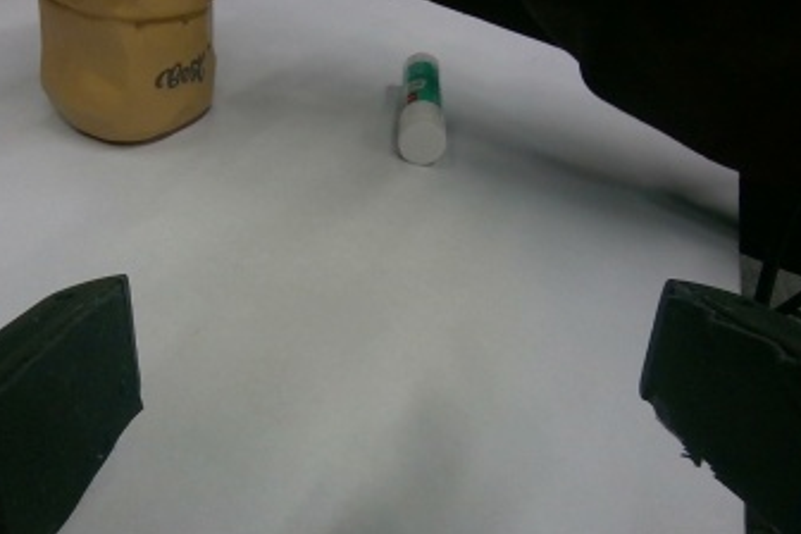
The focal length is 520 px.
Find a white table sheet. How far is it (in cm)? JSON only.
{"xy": [313, 287], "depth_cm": 21.0}
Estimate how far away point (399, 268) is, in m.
0.228
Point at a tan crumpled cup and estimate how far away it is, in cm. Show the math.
Pixel: (129, 63)
Edges: (41, 67), (213, 67)
Apparent span = 213 - 41 = 172 px
Actual span ≈ 7.9 cm
Depth = focal length · actual span / apparent span = 520 · 7.9 / 172 = 23.9 cm
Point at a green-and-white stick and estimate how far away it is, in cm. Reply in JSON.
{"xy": [420, 106], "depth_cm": 28.5}
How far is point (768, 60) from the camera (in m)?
0.213
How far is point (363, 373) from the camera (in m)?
0.186
